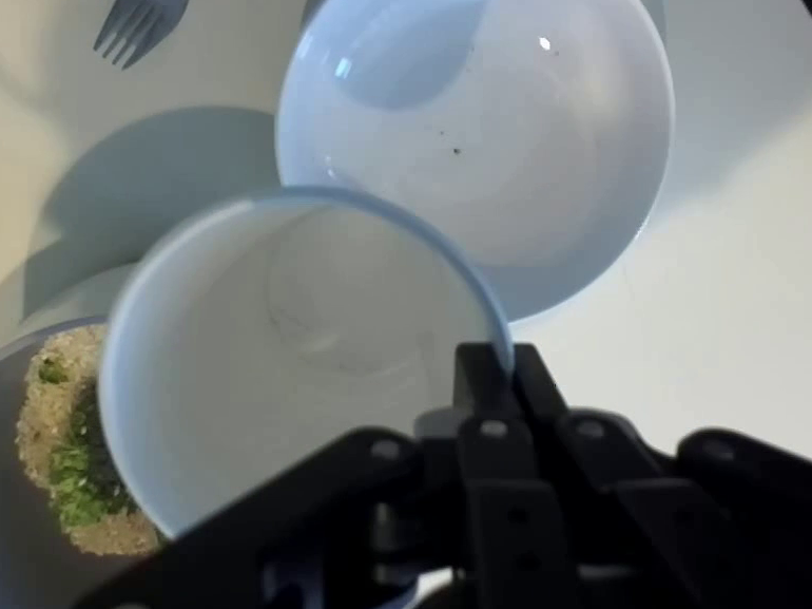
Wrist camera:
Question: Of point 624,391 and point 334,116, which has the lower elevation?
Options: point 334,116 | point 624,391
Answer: point 624,391

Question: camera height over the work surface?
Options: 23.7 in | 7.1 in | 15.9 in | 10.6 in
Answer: 15.9 in

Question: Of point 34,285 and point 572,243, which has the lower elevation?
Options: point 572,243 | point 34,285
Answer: point 34,285

